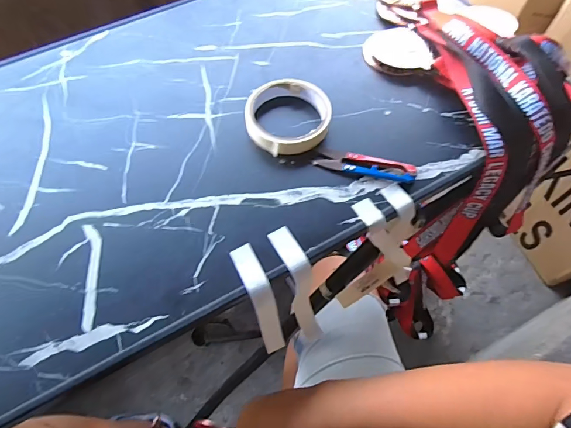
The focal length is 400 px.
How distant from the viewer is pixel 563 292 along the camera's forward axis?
1115 mm

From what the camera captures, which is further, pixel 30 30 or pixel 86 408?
pixel 86 408

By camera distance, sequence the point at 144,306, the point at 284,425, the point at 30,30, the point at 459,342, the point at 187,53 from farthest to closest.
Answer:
the point at 459,342, the point at 30,30, the point at 187,53, the point at 284,425, the point at 144,306

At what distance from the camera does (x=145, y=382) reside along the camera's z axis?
1026 millimetres

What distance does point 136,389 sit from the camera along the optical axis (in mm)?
1006

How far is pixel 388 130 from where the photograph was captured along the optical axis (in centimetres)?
43.2

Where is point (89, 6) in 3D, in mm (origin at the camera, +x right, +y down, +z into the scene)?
(-434, -458, 858)

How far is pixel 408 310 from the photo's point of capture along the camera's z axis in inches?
33.71

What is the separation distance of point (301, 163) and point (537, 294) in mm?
1032

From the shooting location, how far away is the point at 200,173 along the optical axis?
39.8 cm

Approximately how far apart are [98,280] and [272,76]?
29.1 centimetres

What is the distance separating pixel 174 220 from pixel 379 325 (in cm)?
39.2

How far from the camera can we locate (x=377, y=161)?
0.398 metres

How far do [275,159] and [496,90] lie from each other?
0.809 feet

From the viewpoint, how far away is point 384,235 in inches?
16.35

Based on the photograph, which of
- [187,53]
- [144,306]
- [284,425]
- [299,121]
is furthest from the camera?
[187,53]

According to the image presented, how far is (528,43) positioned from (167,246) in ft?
1.430

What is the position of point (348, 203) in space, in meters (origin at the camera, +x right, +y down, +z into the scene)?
(0.060, -0.010, 0.384)

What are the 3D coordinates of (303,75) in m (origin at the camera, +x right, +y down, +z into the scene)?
(0.021, -0.162, 0.463)

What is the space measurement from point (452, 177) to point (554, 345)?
49.5cm

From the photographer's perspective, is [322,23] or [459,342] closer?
[322,23]

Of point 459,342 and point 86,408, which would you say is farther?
point 459,342

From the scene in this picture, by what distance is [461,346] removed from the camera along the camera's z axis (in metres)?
1.036
